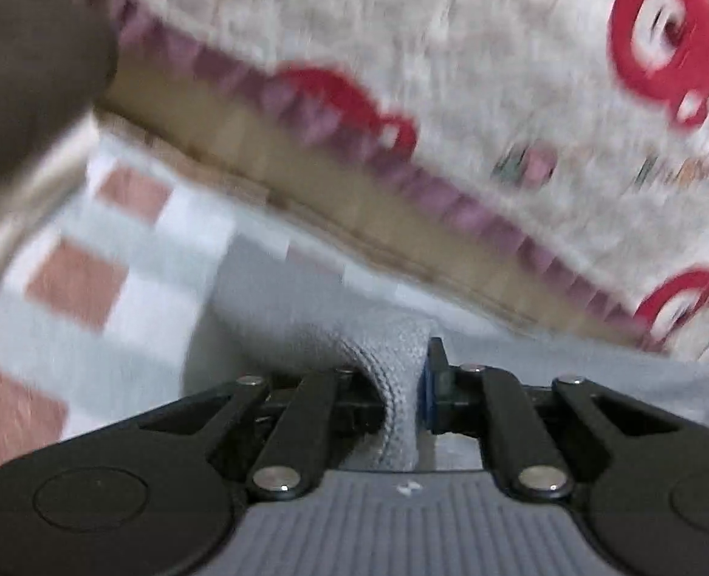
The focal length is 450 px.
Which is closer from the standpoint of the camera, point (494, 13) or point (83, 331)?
point (83, 331)

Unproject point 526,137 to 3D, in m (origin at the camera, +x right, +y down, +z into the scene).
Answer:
(0.201, -0.176, 0.488)

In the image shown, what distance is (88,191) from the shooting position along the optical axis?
1.206ft

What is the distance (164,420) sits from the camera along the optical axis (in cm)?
8.1

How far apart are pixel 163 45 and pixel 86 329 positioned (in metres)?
0.292

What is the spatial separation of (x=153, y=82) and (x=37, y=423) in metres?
0.379

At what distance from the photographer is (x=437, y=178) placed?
52.1cm

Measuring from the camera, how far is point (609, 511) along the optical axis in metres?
0.050

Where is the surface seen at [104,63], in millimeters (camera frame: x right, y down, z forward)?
(-223, -184, 315)

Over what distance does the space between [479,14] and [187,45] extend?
0.305 meters

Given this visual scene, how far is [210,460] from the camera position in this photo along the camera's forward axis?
0.068 metres

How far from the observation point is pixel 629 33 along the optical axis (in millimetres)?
410

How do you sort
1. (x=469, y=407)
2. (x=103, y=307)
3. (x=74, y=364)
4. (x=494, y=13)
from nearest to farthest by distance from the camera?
(x=469, y=407) < (x=74, y=364) < (x=103, y=307) < (x=494, y=13)

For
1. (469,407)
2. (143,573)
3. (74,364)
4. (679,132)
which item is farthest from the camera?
(679,132)

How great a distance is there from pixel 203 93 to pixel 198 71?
34mm

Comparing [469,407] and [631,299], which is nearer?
[469,407]

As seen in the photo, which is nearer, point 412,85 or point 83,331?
point 83,331

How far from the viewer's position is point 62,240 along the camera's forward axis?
0.318m

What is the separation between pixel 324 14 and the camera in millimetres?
399

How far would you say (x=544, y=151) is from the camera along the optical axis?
1.634ft

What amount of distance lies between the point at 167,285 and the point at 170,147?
0.213 meters

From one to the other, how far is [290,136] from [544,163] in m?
0.306

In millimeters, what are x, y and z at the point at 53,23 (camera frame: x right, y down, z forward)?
(-256, -203, 263)
